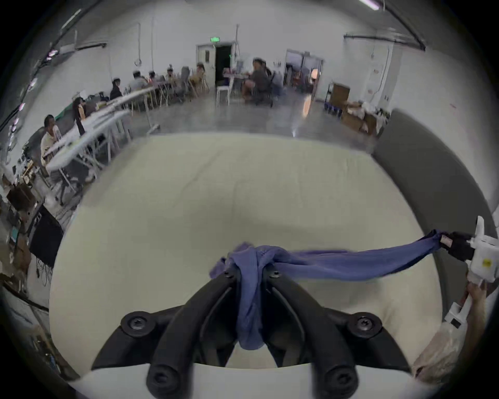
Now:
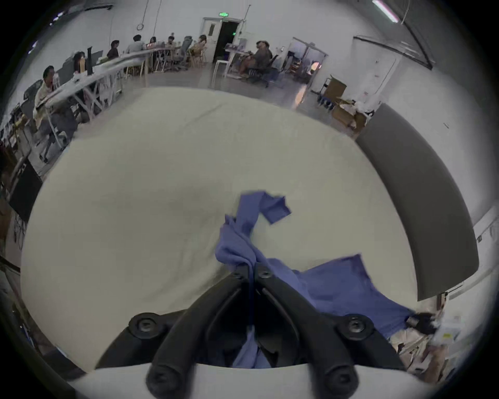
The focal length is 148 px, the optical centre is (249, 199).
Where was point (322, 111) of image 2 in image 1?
[331, 119]
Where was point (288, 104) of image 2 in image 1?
[296, 120]
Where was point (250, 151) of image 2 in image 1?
[252, 219]
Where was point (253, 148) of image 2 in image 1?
[255, 215]
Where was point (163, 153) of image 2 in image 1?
[158, 235]
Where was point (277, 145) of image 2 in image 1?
[284, 201]
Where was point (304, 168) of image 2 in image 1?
[317, 226]
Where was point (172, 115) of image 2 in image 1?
[166, 177]
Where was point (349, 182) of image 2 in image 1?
[371, 224]
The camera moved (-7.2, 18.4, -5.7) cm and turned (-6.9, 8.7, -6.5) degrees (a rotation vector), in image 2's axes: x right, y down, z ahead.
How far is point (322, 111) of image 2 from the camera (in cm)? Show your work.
In image 1: (331, 119)
Lens distortion: too large to triangulate
Estimated depth ≈ 349.3 cm
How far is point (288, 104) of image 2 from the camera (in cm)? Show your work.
In image 1: (296, 120)
Lens distortion: too large to triangulate
Estimated depth ≈ 276.8 cm
